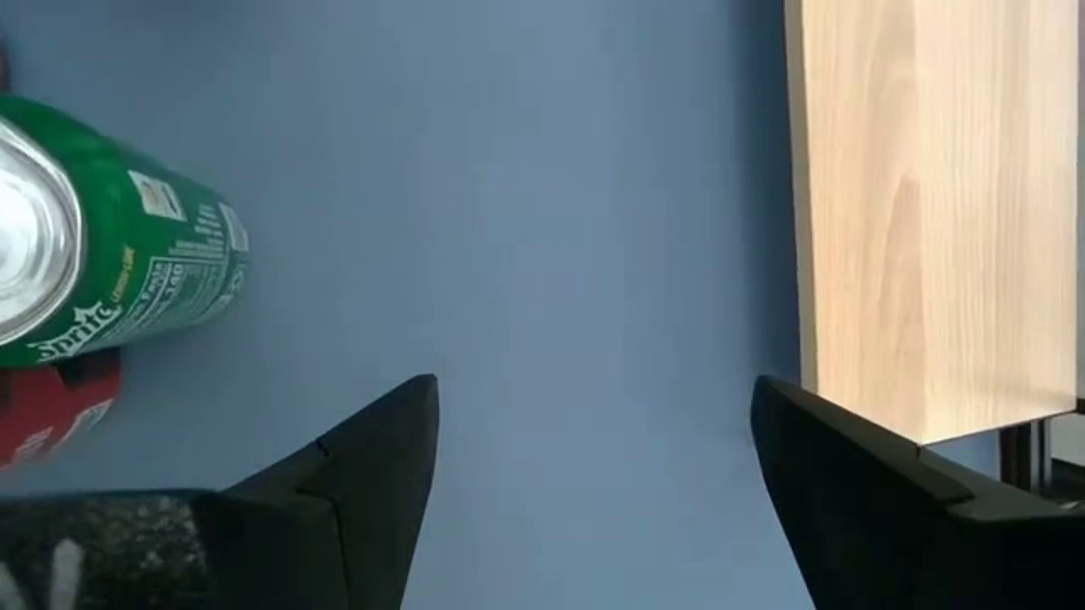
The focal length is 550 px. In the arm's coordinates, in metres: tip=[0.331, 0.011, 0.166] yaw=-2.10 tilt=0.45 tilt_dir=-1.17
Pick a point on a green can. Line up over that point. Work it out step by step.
Green can: pixel (122, 238)
Spot straight below the gripper: (478, 343)
Gap right in the image ≈ -0.102 m
Gap up in the image ≈ 0.034 m
Image right, in the arm's axes = (cos(yaw), sin(yaw)) = (cos(-2.10), sin(-2.10)) = (-0.505, -0.863)
Image up, in the arm's axes = (-sin(yaw), cos(yaw)) = (0.863, -0.505)
Move = gap right · image right + gap up · image up = -0.102 · (-0.505, -0.863) + 0.034 · (0.863, -0.505) = (0.081, 0.071) m
Target = tip + move = (0.331, 0.011) + (0.081, 0.071) = (0.412, 0.082) m
Length of the move = √(0.081² + 0.071²) = 0.108 m
Lined up already (within 0.02 m)? 0.108 ≥ 0.02, so no
